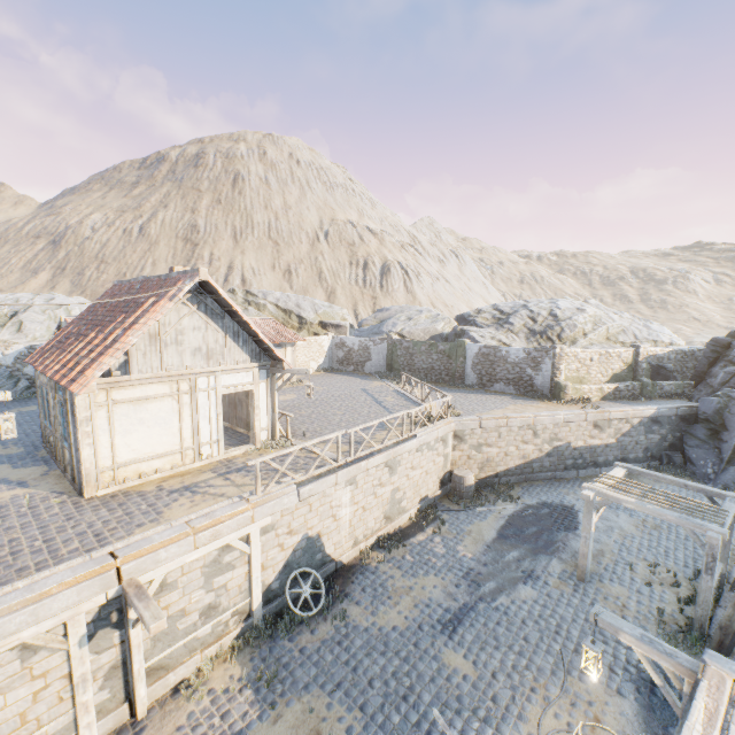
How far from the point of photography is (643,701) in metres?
7.90

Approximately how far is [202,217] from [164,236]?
7.21m

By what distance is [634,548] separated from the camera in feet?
43.2

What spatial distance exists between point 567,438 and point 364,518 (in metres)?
12.0

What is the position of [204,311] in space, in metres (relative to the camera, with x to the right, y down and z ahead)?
(-5.00, -1.71, 11.30)

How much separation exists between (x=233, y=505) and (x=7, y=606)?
4.04 meters

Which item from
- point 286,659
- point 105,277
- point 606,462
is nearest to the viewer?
point 286,659

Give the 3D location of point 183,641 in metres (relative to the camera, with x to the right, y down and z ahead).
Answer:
(-4.12, 6.12, 8.21)

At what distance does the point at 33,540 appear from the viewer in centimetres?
782

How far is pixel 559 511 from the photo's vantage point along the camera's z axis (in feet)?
51.1

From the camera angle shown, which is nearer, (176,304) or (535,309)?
(176,304)

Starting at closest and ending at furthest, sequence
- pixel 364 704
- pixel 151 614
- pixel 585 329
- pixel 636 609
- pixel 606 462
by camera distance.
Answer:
pixel 151 614, pixel 364 704, pixel 636 609, pixel 606 462, pixel 585 329

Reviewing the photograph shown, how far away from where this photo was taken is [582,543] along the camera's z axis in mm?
11328

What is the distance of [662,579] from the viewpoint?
1161 centimetres

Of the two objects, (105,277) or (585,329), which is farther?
(105,277)

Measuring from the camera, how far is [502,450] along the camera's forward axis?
17859 mm

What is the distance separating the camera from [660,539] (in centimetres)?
1373

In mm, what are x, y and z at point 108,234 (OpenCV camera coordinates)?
(-42061, -21543, 59688)

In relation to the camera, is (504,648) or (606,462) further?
(606,462)

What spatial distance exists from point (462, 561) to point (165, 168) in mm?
94765

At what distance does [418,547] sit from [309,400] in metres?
10.4

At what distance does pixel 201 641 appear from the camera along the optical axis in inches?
337

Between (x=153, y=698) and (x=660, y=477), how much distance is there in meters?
15.1
